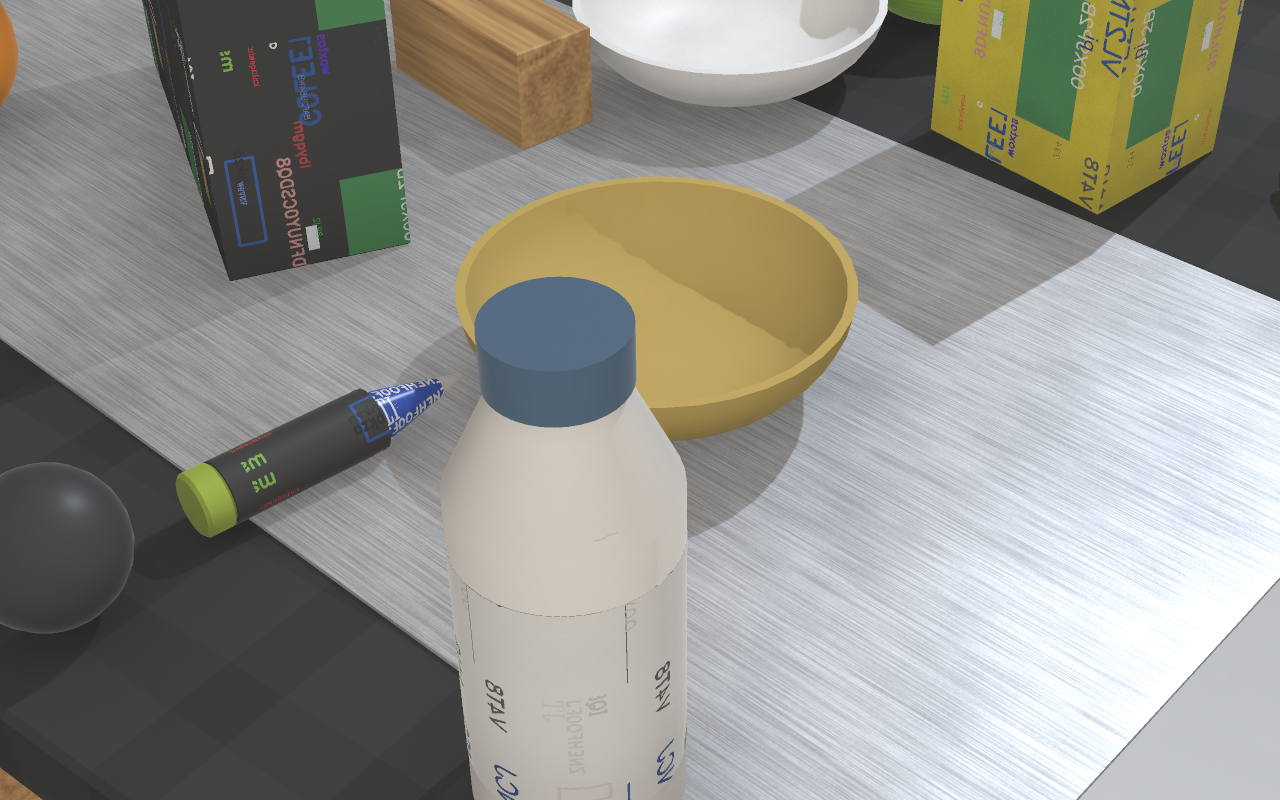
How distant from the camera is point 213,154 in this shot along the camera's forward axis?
1.799ft

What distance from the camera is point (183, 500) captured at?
48.2 centimetres

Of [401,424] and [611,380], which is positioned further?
[401,424]

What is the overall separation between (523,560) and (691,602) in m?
0.12

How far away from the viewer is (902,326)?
21.78 inches

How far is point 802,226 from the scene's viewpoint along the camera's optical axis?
1.777 feet

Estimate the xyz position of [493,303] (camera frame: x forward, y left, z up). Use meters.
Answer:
(0.342, 0.028, 0.018)

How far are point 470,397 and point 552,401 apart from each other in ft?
0.66

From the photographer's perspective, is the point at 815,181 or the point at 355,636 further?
the point at 815,181

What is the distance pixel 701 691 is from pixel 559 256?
169mm

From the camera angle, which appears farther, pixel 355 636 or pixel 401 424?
pixel 401 424

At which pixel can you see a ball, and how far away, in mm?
[60,547], 433 mm

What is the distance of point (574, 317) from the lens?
1.110 ft

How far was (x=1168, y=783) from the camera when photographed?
1.59m

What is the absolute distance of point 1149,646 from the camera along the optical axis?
1.468 ft

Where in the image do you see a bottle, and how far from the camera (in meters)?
(567, 557), 0.342 meters

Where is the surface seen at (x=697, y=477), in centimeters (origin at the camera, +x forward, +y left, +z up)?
(50.0, -1.6, -2.1)

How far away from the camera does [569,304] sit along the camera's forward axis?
342 millimetres

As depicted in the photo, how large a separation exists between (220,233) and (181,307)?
1.03 inches
